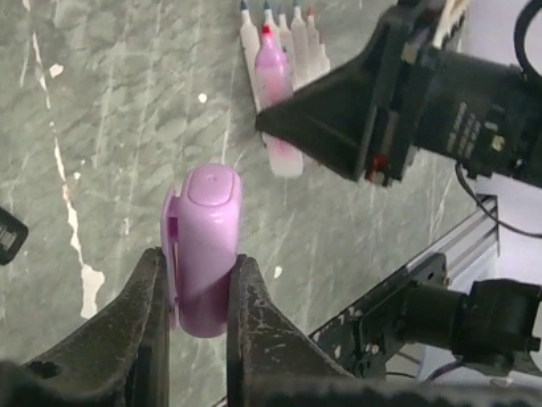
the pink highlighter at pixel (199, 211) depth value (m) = 0.124
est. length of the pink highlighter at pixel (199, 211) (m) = 0.042
